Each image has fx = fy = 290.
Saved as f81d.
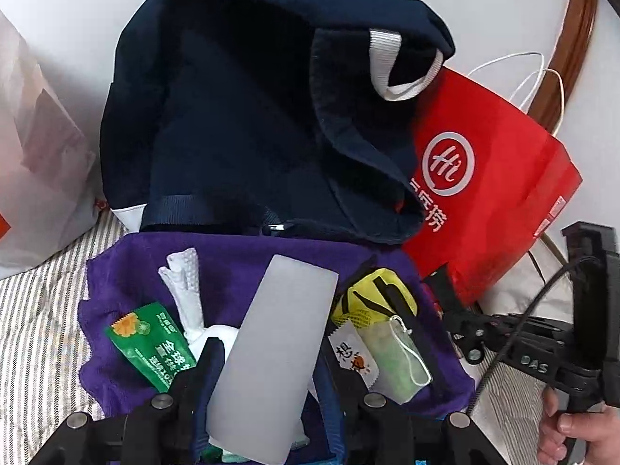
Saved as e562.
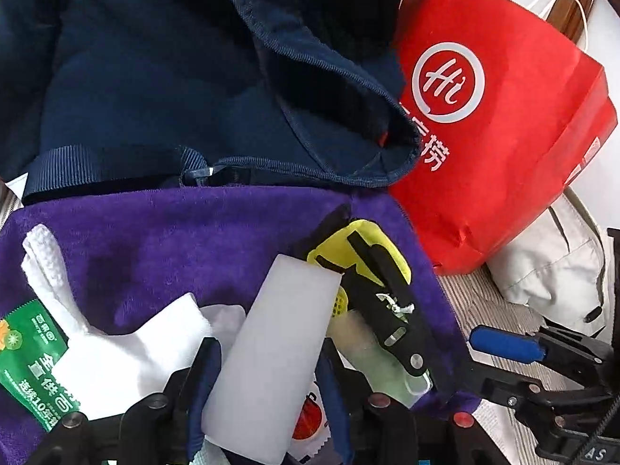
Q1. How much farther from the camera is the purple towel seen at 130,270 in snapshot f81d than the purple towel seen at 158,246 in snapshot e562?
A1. 3.3 centimeters.

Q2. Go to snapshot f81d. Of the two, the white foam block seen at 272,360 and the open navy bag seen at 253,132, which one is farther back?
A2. The open navy bag.

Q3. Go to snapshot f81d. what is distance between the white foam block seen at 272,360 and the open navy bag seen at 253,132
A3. 26.5 centimeters.

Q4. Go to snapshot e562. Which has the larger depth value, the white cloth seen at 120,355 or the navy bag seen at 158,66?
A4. The navy bag.

